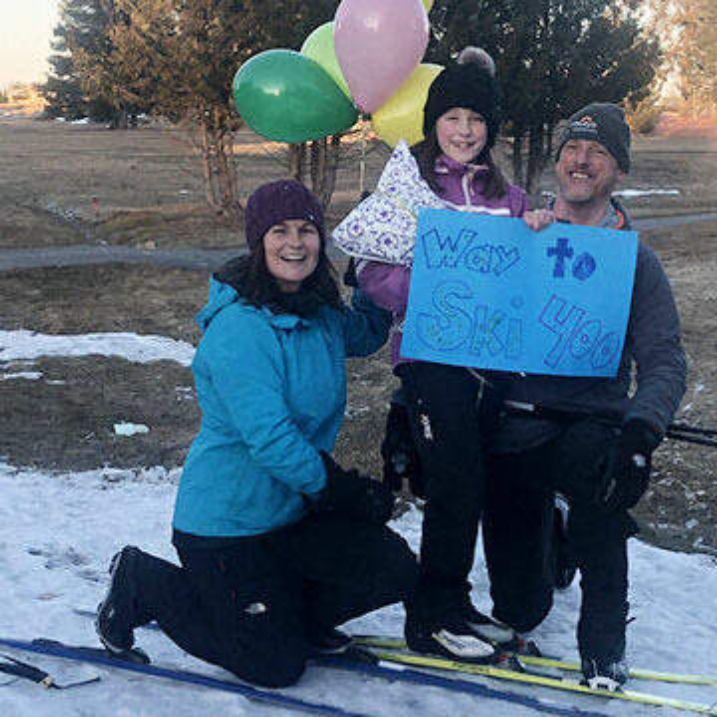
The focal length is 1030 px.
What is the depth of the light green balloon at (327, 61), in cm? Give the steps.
Edge pixels: (330, 21), (347, 97)
Real size ≈ 34.0 cm
Apparent size = √((347 − 330)² + (97 − 21)²) = 78 px
Depth = focal length × real size / apparent size = 1030 × 34.0 / 78 = 449.0 cm
